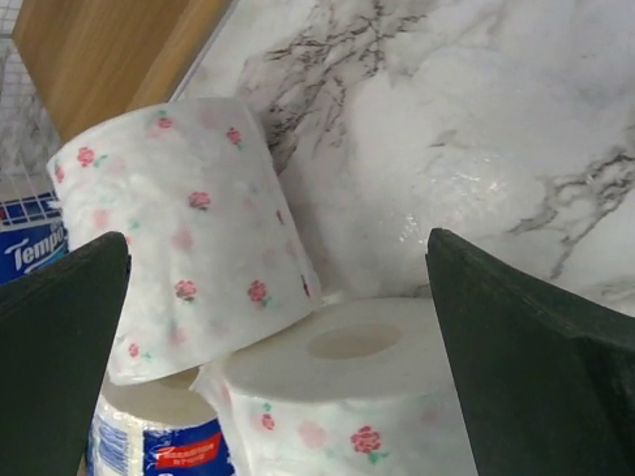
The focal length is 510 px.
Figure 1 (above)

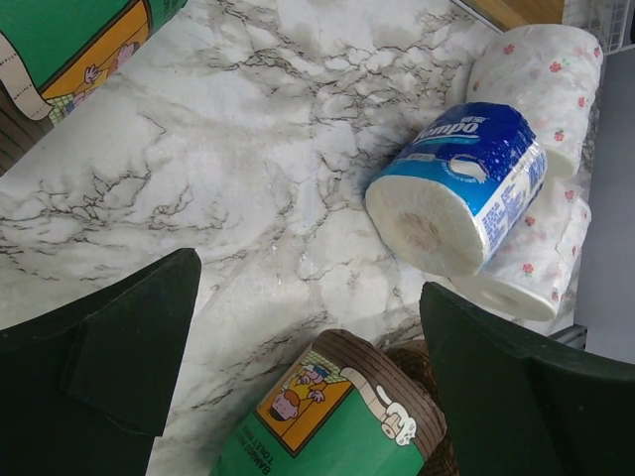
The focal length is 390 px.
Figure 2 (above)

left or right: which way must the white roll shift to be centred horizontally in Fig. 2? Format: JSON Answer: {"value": "left"}
